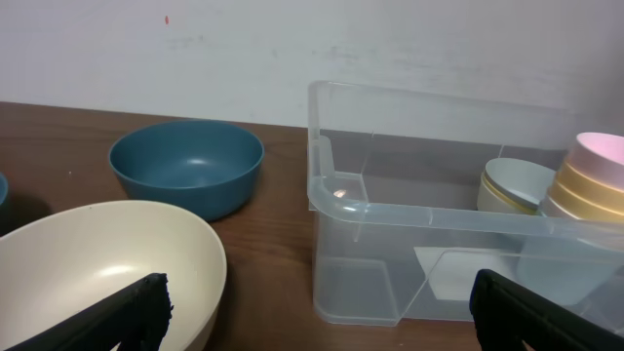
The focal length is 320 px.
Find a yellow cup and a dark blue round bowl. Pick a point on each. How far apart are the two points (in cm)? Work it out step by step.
Yellow cup: pixel (601, 194), depth: about 23.8 cm
Dark blue round bowl: pixel (185, 162), depth: about 43.6 cm
Offset in the image plane: about 39.7 cm
Depth offset = 43.6 - 23.8 = 19.8 cm
Straight-line distance = sqrt(offset in the image plane^2 + depth offset^2) = sqrt(39.7^2 + 19.8^2) = 44.4 cm
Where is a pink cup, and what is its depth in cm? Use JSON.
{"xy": [597, 151], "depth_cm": 23.9}
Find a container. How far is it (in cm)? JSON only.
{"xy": [404, 145], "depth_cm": 45.7}
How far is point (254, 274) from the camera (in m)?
0.304
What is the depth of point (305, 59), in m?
0.552
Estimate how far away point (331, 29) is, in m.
0.528
